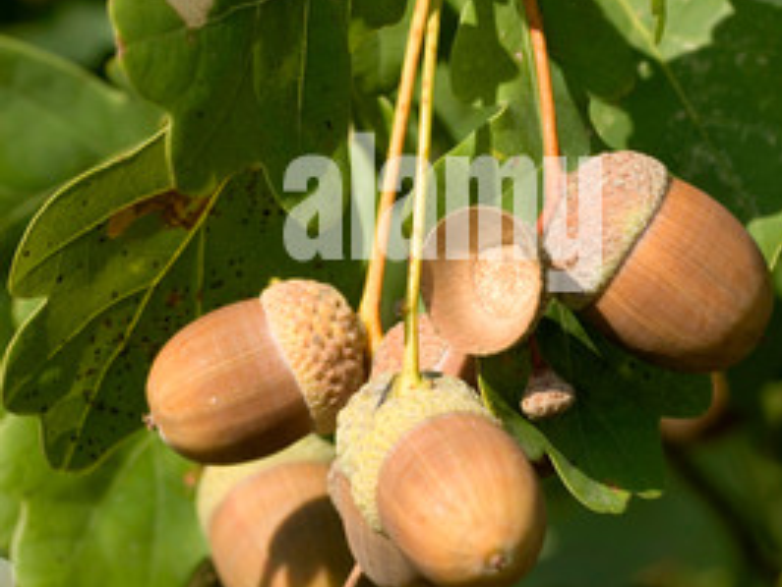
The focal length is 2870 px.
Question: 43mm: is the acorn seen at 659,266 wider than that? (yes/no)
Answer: No.

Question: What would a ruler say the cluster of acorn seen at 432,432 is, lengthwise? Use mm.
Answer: Judging from the image, the cluster of acorn seen at 432,432 is about 68mm long.

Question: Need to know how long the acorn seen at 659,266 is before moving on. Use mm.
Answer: Lengthwise, the acorn seen at 659,266 comes in at around 27mm.

